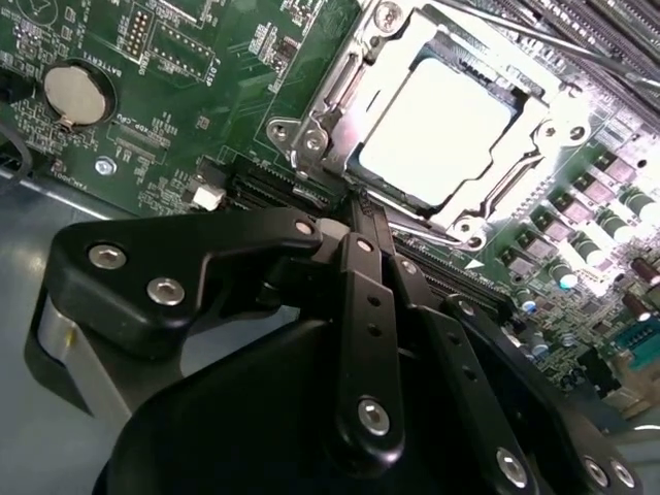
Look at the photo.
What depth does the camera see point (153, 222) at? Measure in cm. Roughly 8.9 centimetres.
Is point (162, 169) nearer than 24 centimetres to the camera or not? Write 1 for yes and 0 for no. 1
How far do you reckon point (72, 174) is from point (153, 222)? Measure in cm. I'd say 10.0 centimetres.
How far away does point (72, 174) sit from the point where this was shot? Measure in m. Point (72, 174) sits about 0.162 metres away.
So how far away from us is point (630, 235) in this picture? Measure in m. Somewhere near 0.167 metres.
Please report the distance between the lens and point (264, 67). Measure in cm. Its depth is about 13.9 centimetres.
